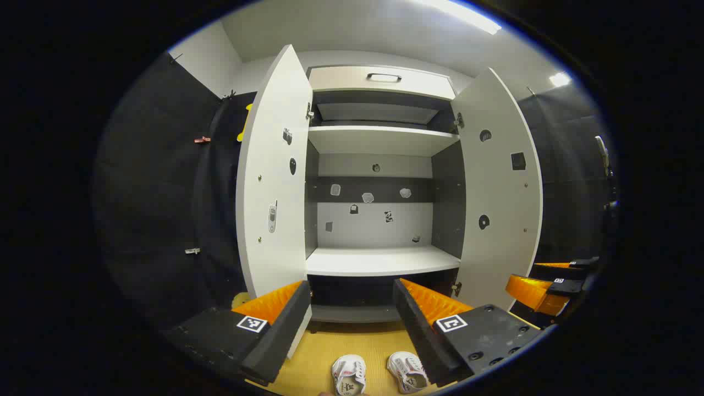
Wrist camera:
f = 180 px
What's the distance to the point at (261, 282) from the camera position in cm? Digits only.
21.1
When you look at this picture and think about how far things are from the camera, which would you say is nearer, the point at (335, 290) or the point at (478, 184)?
point at (478, 184)
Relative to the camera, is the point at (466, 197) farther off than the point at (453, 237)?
no
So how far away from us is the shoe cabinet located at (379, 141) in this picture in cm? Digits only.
57.3
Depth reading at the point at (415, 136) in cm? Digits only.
50.3
